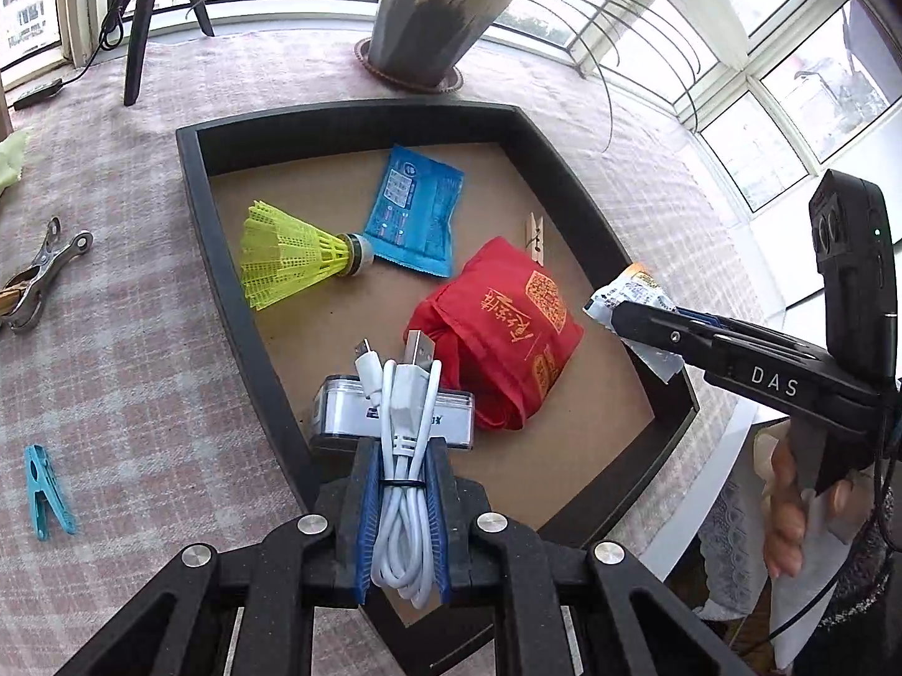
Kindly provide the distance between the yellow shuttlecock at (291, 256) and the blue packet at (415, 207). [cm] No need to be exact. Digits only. 11
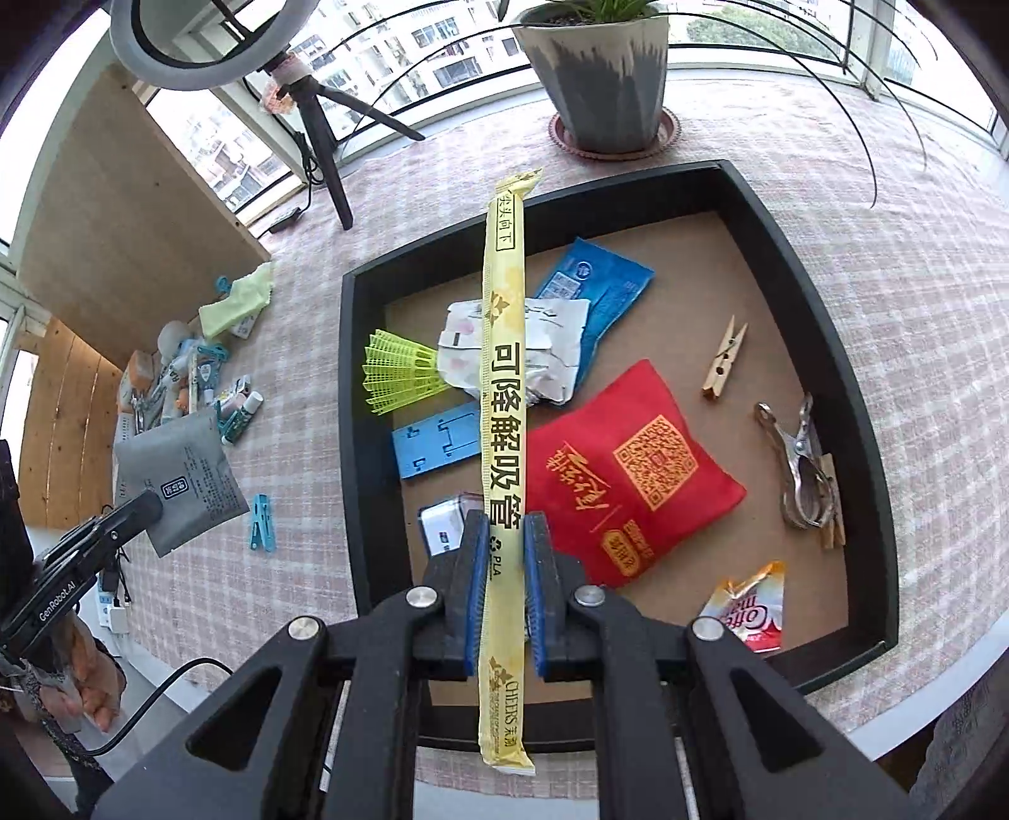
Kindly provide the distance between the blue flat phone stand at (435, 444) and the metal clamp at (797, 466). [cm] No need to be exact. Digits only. 24
